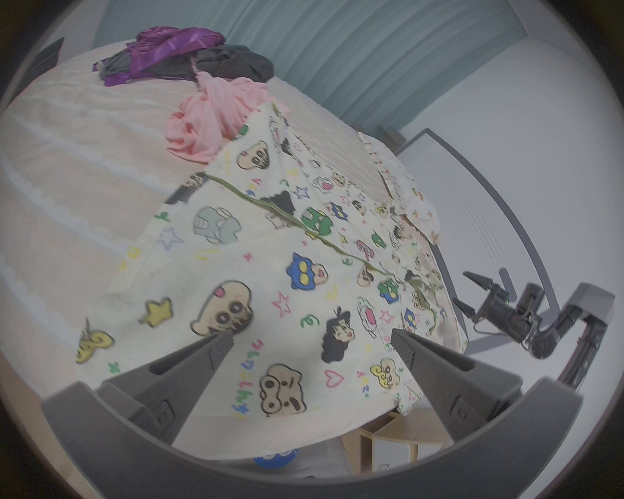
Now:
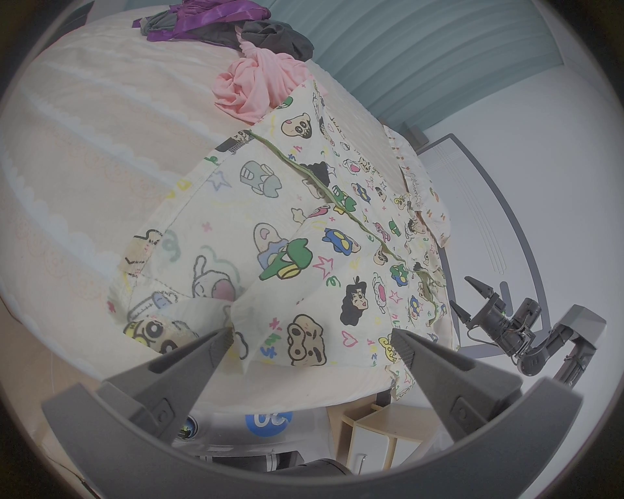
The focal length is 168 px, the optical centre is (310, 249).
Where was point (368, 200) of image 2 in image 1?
[344, 217]
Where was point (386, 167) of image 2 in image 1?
[364, 175]
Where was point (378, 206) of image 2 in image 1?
[357, 222]
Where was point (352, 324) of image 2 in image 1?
[337, 359]
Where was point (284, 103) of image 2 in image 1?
[239, 133]
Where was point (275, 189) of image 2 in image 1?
[233, 233]
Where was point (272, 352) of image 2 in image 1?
[244, 409]
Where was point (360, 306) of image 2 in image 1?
[345, 338]
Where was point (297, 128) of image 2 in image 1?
[254, 159]
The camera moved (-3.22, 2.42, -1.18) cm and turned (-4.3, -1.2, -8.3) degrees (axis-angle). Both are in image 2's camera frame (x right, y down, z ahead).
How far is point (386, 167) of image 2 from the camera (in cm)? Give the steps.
Match in image 1: (364, 175)
Lens distortion: too large to triangulate
Depth ~ 53.9 cm
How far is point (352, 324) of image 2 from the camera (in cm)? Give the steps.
Match in image 1: (337, 359)
Lens distortion: too large to triangulate
Depth ~ 17.8 cm
